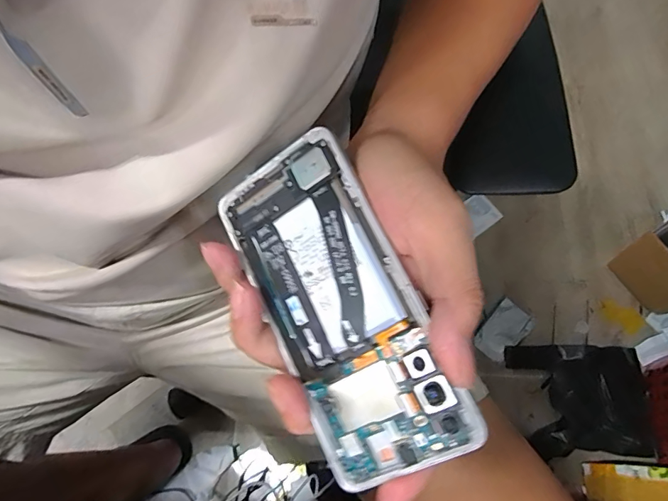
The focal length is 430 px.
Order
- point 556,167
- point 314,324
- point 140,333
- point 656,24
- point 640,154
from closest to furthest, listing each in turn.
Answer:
1. point 314,324
2. point 556,167
3. point 140,333
4. point 640,154
5. point 656,24

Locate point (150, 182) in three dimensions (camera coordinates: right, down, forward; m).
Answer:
(-0.096, -0.036, 0.236)

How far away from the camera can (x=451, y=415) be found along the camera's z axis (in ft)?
0.563

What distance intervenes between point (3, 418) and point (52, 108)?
1.097ft

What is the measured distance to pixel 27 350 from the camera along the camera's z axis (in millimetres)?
394

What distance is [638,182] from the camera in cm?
96.5

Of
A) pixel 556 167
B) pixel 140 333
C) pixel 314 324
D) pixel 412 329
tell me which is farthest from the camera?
pixel 140 333

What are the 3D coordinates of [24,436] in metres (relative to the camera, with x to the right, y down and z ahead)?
(-0.286, 0.174, 0.428)

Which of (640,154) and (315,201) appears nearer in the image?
(315,201)

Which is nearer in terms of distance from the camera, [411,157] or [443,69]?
[411,157]

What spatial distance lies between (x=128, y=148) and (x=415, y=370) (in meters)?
0.194

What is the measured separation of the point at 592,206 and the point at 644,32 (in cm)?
62.0

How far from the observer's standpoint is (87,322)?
392 millimetres

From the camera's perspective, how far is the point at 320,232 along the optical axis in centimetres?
19.8

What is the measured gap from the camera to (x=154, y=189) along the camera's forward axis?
23.7 centimetres

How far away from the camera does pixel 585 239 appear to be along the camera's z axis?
910 mm

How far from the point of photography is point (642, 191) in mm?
945

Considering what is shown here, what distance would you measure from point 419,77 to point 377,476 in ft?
0.668

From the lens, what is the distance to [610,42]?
112.8cm

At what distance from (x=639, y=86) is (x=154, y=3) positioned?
1333 mm

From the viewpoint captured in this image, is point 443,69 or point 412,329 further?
point 443,69

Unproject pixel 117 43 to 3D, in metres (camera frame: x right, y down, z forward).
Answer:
(-0.088, -0.085, 0.185)

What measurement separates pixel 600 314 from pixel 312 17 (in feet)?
2.994
